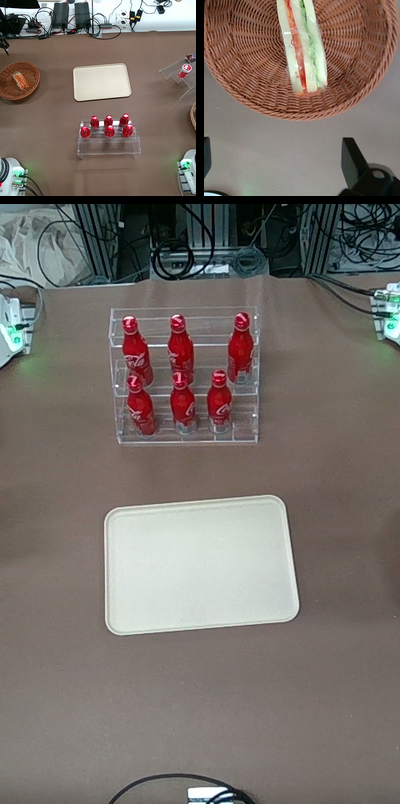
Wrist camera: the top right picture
[request] Calculate the gripper-frame translation, excluding approach, that aligns the gripper with the sandwich at pixel (301, 40). Tell me briefly.
[reply] 2 centimetres to the right and 6 centimetres up.
[request] Could you work out how far sideways the hand has to go to line up with the round orange-brown wicker basket at pixel (241, 29)? Reply in plain English.
[reply] For the round orange-brown wicker basket at pixel (241, 29): 8 centimetres to the left.
[request] In the approach direction, what's the distance between the fingertips and the sandwich at pixel (301, 40)? Tell me briefly.
[reply] 15 centimetres more.
[request] Guess how far the round orange-brown wicker basket at pixel (241, 29) is from the lens. Answer in a sentence.
[reply] The camera is 38 centimetres from the round orange-brown wicker basket at pixel (241, 29).
